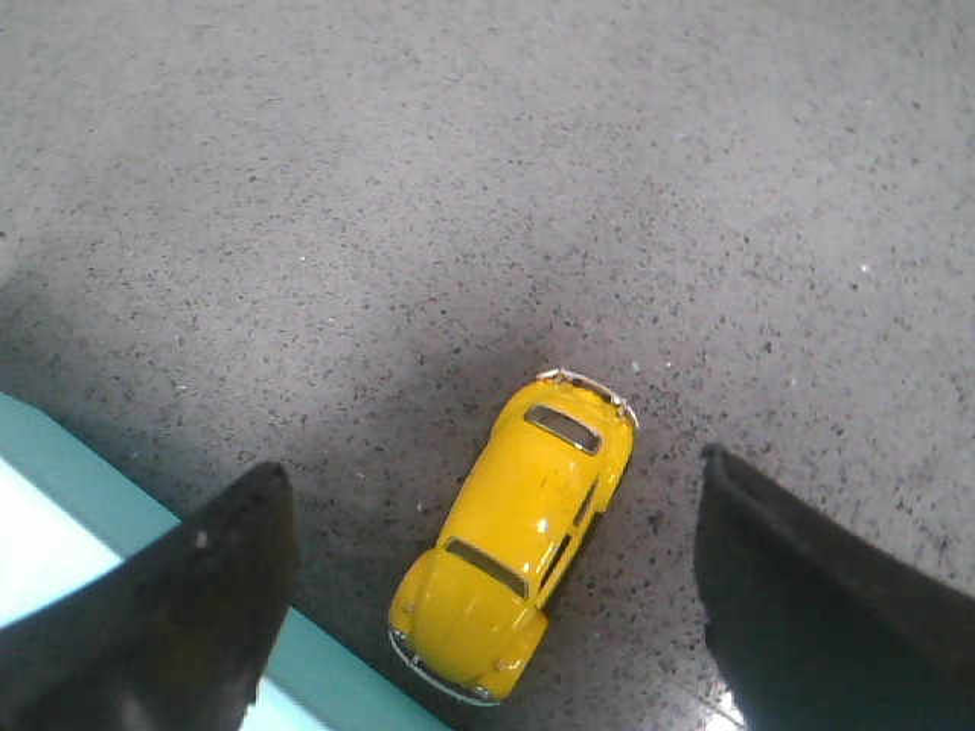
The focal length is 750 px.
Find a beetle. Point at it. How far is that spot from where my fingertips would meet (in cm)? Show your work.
Where the fingertips would meet: at (486, 548), depth ~ 11.6 cm
Beetle: at (518, 533), depth ~ 22.8 cm
Ahead = object depth - fingertip depth = 22.8 - 11.6 = 11.2 cm
Right of the fingertips ~ 0.9 cm
Down from the fingertips ~ 2.7 cm
Distance = sqrt(ahead**2 + right**2 + down**2) = sqrt(11.2**2 + 0.9**2 + 2.7**2) = 11.6 cm
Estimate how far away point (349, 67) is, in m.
0.339
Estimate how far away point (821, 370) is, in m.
0.272
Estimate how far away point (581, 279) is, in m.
0.293
